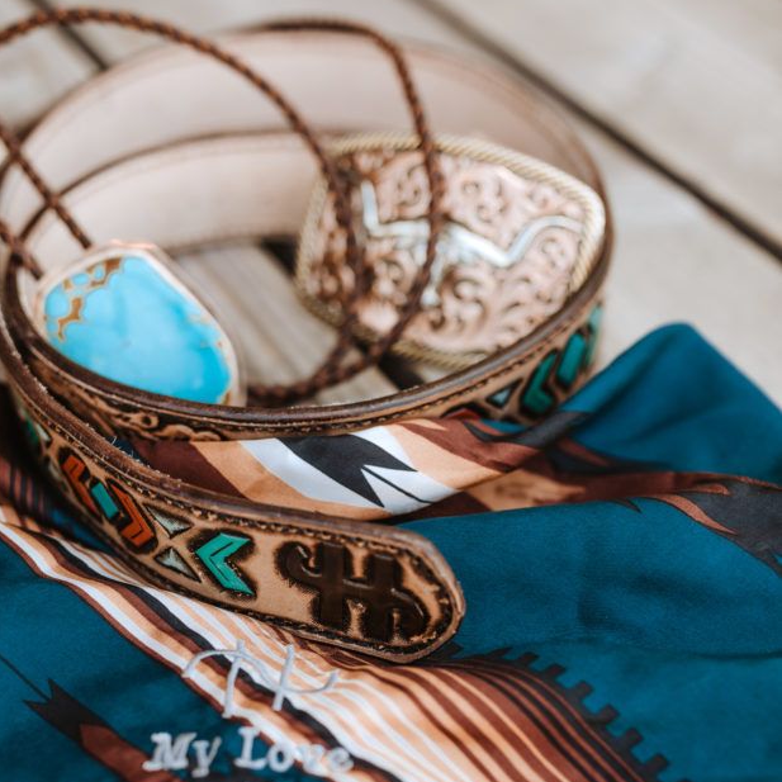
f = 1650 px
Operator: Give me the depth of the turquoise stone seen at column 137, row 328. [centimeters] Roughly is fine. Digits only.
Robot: 45
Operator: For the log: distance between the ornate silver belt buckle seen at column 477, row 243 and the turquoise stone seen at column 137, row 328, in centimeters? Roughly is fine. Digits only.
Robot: 11
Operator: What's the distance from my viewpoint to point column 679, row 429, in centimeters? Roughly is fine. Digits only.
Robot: 46
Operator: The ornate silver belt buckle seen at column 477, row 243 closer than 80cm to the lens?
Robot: yep
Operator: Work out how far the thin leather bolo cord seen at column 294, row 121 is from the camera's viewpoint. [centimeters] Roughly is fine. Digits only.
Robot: 49
